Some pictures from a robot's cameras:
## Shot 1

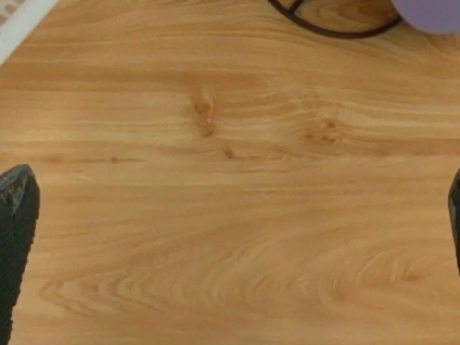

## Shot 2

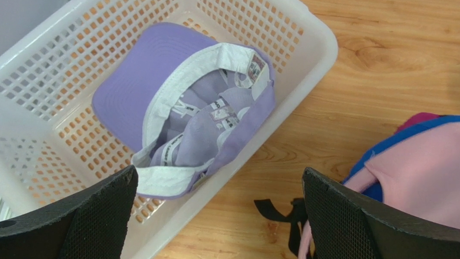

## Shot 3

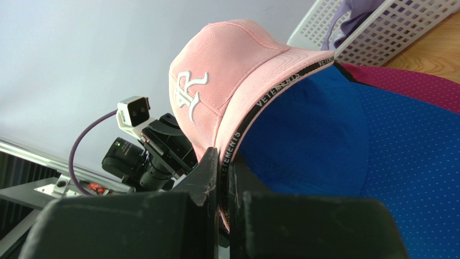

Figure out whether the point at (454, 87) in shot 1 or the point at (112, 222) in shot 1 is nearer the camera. The point at (112, 222) in shot 1.
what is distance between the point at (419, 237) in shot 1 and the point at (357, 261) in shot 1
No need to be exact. Approximately 5 cm.
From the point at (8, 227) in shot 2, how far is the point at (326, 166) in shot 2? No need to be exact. Approximately 36 cm.
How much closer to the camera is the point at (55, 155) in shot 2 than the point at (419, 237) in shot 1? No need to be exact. 14 cm.
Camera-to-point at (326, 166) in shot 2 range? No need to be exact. Approximately 37 cm.
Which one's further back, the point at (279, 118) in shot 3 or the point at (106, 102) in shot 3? The point at (106, 102) in shot 3.
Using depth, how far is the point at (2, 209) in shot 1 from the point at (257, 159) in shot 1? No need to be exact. Approximately 36 cm.
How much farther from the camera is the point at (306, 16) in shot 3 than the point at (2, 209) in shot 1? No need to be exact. 45 cm.
